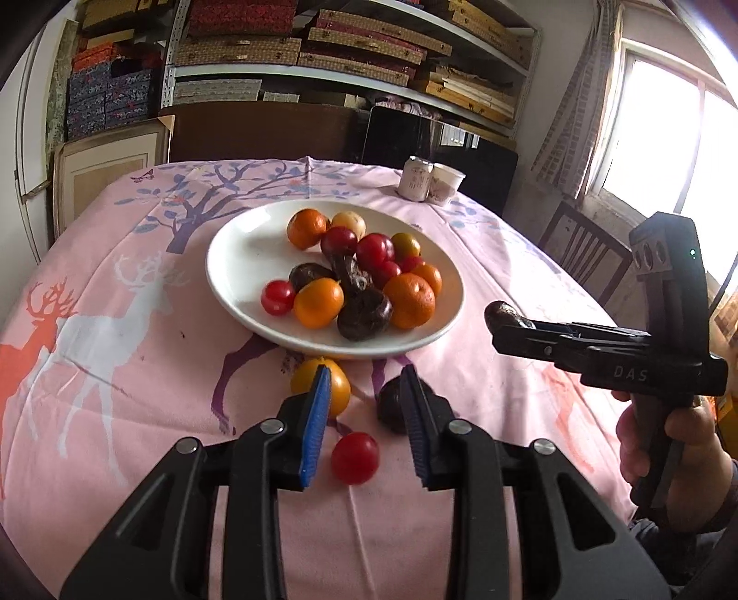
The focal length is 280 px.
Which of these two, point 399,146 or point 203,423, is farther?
point 399,146

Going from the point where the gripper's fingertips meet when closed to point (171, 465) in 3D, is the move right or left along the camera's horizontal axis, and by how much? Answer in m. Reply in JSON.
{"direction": "left", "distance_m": 0.053}

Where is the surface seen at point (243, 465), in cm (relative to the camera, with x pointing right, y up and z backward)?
(-3.2, -4.2, -6.1)

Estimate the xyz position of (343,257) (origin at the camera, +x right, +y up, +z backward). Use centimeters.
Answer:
(-2.0, 4.3, -25.5)

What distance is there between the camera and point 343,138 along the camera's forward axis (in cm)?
113.2

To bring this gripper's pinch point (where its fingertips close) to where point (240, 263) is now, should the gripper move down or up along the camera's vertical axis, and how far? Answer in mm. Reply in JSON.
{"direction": "up", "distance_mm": 75}

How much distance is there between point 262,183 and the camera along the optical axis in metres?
0.484

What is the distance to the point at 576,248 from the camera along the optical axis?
0.804 m

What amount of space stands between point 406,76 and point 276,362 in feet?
4.695

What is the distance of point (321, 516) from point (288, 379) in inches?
3.84

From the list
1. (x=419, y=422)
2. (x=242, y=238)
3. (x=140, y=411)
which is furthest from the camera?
(x=242, y=238)

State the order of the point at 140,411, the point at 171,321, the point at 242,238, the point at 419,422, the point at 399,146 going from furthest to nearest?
the point at 399,146 > the point at 242,238 > the point at 171,321 > the point at 140,411 > the point at 419,422

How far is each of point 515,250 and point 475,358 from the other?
0.329 metres

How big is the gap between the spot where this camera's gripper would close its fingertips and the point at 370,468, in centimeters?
5.3

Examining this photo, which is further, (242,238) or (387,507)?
(242,238)

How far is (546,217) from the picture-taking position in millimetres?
1336

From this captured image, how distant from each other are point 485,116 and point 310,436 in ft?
5.644

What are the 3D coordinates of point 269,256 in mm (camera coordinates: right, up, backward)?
(-103, 51, -290)

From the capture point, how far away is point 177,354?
17.8cm

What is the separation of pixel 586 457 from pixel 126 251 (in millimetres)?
523

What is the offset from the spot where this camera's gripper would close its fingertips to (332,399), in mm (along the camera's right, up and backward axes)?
(-19, -21, -30)

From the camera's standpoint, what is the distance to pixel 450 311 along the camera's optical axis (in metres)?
0.248

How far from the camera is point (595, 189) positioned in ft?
3.639

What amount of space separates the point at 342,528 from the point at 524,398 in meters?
0.189

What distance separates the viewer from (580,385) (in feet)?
0.791

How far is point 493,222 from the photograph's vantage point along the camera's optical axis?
558mm

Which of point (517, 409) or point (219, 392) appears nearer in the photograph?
point (219, 392)
